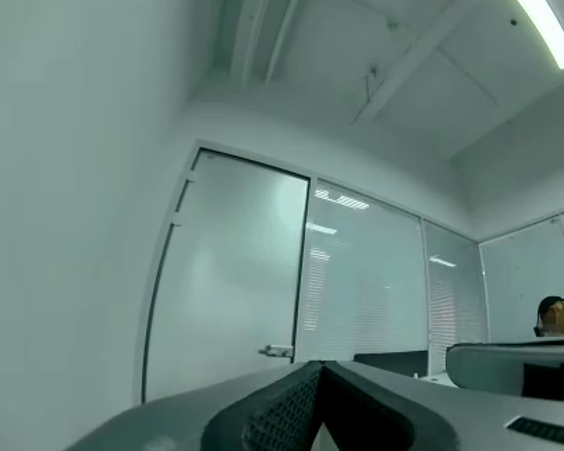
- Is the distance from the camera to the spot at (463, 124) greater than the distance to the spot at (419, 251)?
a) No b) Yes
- b)
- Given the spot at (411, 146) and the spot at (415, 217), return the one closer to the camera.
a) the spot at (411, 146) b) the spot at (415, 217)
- b)
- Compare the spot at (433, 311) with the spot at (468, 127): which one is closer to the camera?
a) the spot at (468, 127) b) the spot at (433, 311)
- b)
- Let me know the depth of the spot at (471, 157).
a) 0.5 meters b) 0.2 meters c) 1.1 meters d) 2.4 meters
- d)
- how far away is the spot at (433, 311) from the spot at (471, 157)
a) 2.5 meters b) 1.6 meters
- a)
